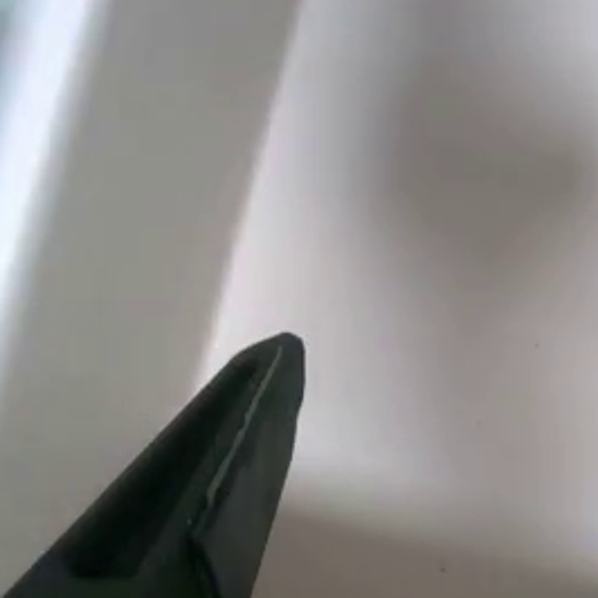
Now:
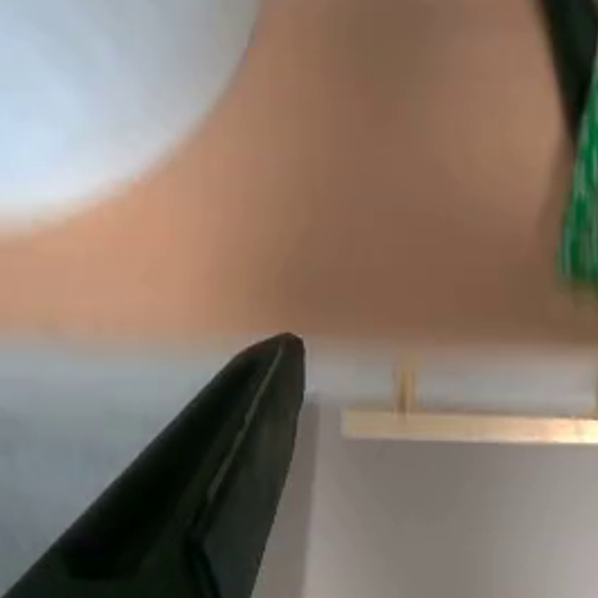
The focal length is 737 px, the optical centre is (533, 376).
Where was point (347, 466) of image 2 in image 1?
[334, 12]
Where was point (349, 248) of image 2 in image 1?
out of view
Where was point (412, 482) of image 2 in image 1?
[442, 69]
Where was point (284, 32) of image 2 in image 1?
out of view
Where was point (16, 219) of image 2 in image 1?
out of view
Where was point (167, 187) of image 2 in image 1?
out of view
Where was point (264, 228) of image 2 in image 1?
out of view
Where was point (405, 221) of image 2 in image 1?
out of view
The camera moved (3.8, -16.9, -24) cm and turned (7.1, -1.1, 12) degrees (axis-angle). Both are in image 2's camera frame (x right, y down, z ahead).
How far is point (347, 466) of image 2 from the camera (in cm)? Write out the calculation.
Same point in image 1: (334, 12)
Lens distortion: small
Without the rotation = (334, 12) rotated by (-7.1, 1.1, -12) degrees = (300, 165)
Shift in y = 165 - 466 = -301 px
Pixels from centre = 165 - 376 = -211 px
Depth = (focal length × move down - pixels from centre × move ahead) / shift = (737 × (-16.9) - (-211) × (-24)) / (-301) = (-12455.3 - 5064) / (-301) = -17519.3 / (-301) = 58.2 cm
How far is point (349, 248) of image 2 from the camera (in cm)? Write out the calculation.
Same point in image 1: out of view, so can't triangulate
Estimated depth ≈ 21.4 cm
